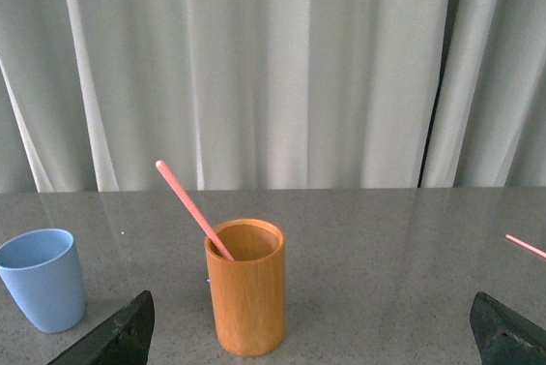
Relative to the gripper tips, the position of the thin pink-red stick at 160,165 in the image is higher.
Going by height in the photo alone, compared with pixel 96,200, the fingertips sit lower.
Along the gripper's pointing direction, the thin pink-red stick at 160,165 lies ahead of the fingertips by 21.6 centimeters.
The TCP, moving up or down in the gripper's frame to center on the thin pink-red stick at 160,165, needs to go 5.1 centimeters down.
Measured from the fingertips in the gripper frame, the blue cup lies 25.2 centimeters left, 22.0 centimeters down and 23.1 centimeters forward.
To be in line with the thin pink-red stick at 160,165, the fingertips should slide 10.1 centimeters left.
